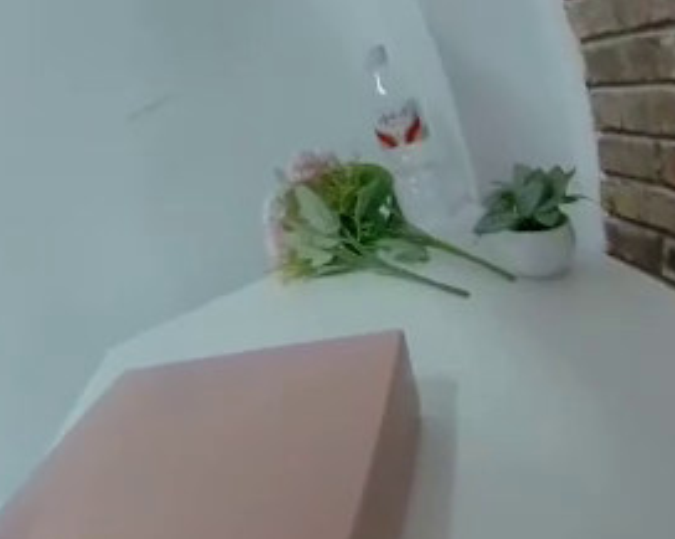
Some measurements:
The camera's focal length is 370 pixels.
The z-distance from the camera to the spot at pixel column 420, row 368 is 27.2 cm.
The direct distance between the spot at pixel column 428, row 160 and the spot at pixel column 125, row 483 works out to 49.1 cm.
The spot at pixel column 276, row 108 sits 59.3 cm from the camera.
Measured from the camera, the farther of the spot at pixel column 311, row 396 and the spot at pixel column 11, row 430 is the spot at pixel column 11, row 430.
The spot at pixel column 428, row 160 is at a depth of 50.7 cm.
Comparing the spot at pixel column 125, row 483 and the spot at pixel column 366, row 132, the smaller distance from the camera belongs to the spot at pixel column 125, row 483.
